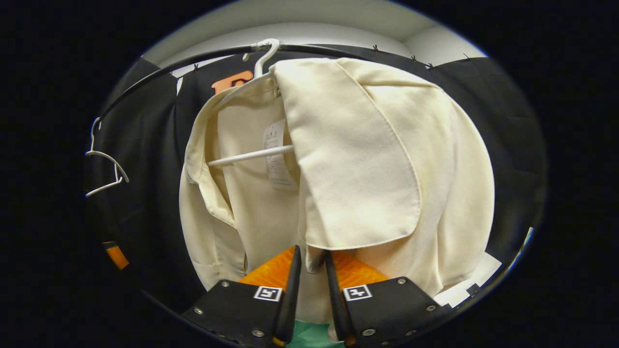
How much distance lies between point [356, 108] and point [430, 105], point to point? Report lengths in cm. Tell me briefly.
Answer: Looks like 5.8cm.
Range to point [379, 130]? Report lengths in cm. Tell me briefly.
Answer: Depth: 8.7cm.
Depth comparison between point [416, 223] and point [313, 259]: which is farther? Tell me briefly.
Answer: Point [313, 259] is deeper.
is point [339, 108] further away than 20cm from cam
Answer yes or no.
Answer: No
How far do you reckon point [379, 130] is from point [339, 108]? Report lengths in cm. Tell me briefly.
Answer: Estimated: 3.3cm.
